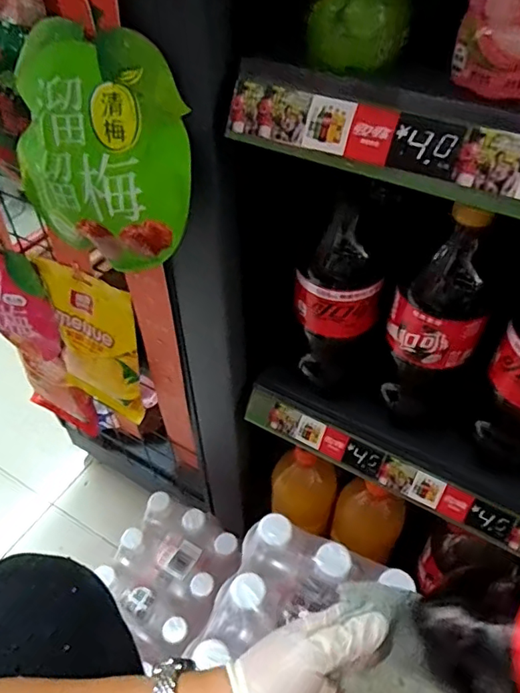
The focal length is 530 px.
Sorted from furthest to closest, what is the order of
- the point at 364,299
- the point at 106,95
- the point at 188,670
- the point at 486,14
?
the point at 364,299 → the point at 106,95 → the point at 188,670 → the point at 486,14

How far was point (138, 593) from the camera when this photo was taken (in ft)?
2.190

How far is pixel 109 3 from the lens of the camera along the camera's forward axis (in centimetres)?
34.0

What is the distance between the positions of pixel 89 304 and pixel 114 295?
0.153 ft

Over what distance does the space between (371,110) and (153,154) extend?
0.157 m

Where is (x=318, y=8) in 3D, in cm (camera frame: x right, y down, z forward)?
(3.5, -20.4, 31.9)

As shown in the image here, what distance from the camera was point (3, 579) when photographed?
40.3 cm

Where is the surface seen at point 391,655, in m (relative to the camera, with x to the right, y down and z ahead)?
(0.086, 0.203, 0.347)

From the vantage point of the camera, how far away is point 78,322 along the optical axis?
2.046ft

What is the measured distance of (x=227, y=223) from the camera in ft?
1.421

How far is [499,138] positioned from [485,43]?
52 mm

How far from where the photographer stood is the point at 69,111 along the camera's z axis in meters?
0.381

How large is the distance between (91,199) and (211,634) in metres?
0.370

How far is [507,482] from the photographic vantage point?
0.483 meters

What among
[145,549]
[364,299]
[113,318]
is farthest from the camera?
[145,549]

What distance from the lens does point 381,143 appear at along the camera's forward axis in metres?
0.312

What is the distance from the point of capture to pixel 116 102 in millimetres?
365

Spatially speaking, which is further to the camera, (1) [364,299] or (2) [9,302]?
(2) [9,302]

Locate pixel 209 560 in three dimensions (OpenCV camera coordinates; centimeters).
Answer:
(-6.8, 28.7, 71.2)

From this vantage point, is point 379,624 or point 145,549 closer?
point 379,624

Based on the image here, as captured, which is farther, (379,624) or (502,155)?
(379,624)

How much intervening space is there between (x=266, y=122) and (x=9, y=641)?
39.3cm

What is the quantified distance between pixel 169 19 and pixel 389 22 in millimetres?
135
